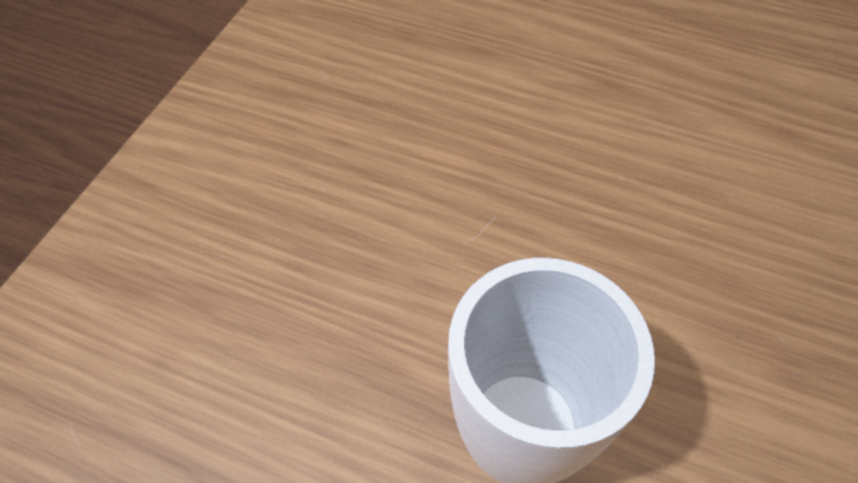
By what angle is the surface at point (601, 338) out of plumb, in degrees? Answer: 2
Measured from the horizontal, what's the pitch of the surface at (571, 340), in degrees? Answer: 86
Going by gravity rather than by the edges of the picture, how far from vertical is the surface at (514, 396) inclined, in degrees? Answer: 90
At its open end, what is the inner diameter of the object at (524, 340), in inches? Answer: 2
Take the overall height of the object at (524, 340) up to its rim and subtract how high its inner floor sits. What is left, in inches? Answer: 3
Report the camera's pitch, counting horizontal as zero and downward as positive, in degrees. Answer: 57
